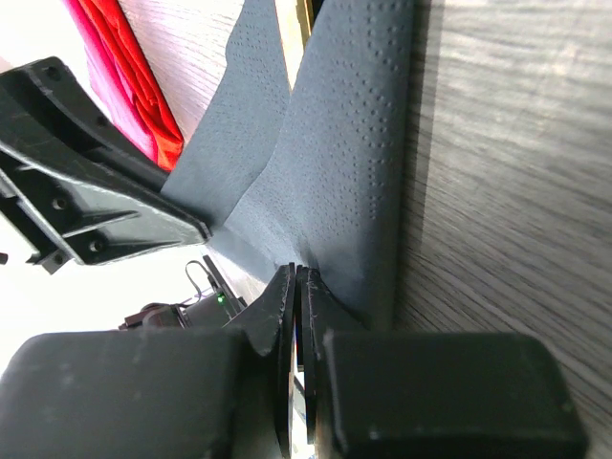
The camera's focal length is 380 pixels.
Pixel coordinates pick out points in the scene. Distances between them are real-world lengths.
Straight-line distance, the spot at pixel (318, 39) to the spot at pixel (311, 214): 53 mm.
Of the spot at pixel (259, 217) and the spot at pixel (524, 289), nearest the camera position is the spot at pixel (524, 289).
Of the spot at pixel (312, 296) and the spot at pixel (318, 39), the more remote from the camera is the spot at pixel (312, 296).
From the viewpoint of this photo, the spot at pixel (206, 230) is 197 mm away.
